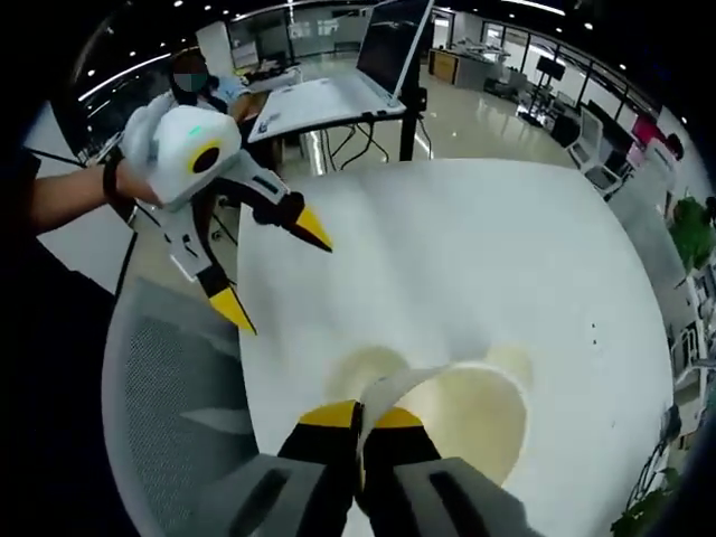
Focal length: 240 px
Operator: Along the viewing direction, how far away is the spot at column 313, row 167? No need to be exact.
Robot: 151 cm
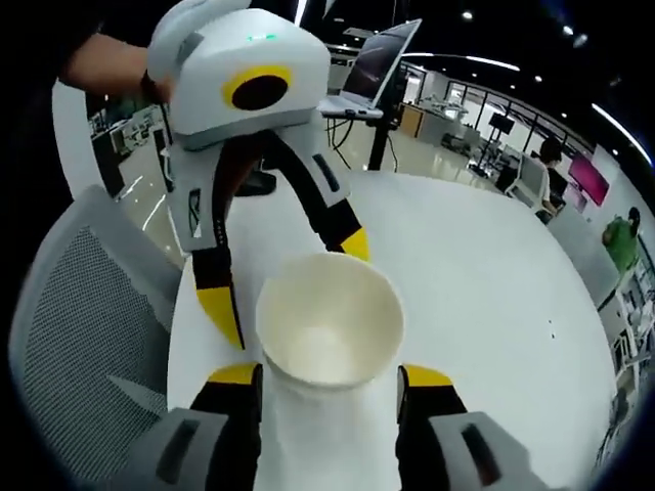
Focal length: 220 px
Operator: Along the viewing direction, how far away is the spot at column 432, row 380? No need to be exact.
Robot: 10 cm
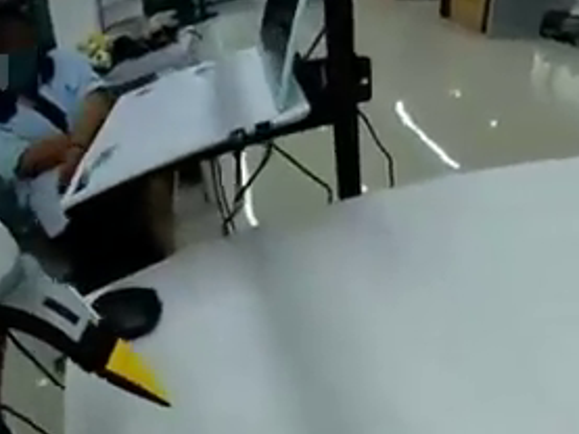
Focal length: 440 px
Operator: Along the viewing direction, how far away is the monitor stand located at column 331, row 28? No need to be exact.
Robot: 51 cm
